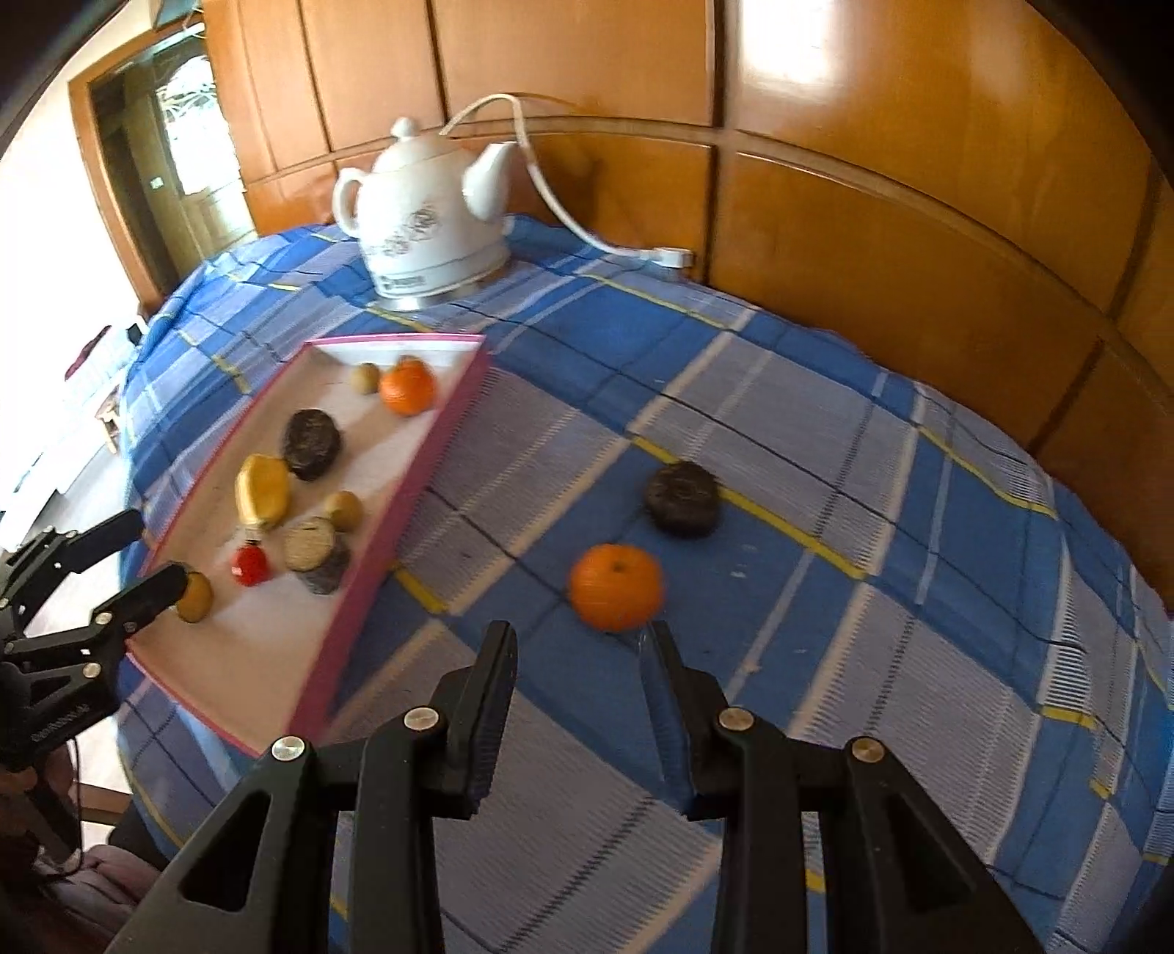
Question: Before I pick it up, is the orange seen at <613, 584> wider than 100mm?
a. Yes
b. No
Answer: b

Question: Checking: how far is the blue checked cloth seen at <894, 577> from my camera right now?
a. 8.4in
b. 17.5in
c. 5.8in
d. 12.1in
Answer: a

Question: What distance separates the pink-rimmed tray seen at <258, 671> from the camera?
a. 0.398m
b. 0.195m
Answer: b

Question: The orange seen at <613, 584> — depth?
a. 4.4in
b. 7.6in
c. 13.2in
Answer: b

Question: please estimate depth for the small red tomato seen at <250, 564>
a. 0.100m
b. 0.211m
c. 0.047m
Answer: b

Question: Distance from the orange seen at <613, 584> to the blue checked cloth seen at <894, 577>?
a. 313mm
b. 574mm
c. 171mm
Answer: c

